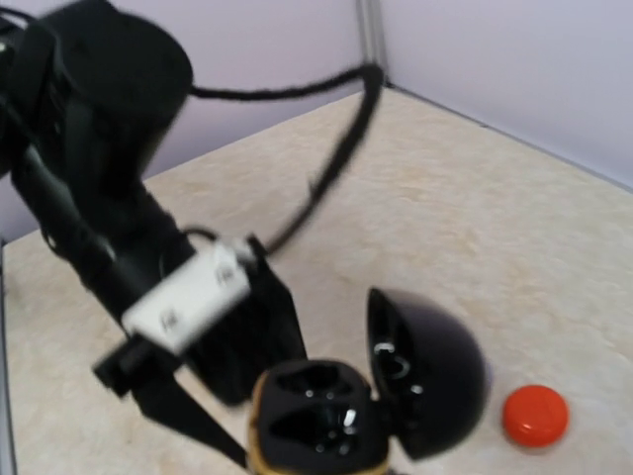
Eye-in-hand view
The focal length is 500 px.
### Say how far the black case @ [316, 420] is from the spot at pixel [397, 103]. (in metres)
0.811

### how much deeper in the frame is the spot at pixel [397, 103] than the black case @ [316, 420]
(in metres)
0.752

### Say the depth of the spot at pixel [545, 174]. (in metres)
0.600

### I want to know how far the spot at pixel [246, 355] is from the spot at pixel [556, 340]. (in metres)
0.327

